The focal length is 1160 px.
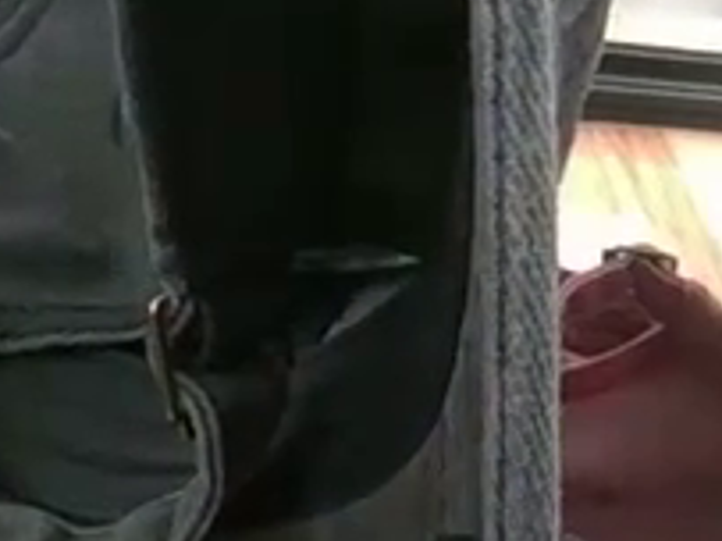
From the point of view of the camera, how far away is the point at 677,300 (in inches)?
11.66

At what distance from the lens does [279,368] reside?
0.141 m

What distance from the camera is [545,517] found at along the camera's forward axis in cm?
8.6

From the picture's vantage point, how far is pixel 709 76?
0.716 m

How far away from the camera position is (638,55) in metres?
0.730

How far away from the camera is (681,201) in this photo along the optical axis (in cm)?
61.0

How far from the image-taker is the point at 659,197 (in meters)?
0.611
